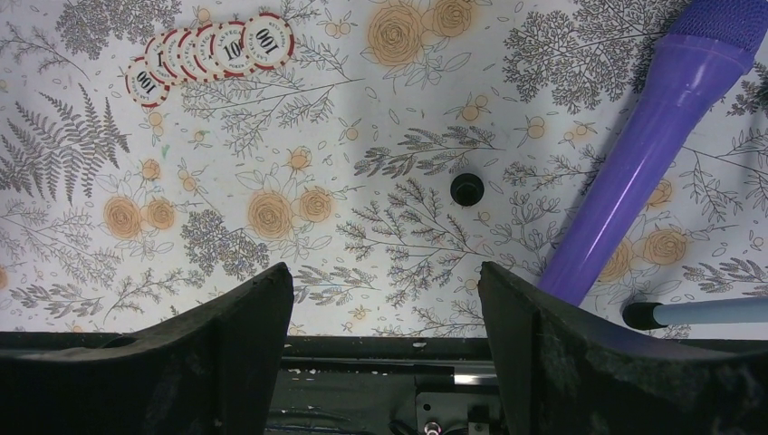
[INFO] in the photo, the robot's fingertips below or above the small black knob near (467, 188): below
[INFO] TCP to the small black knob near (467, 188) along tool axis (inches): 4.7
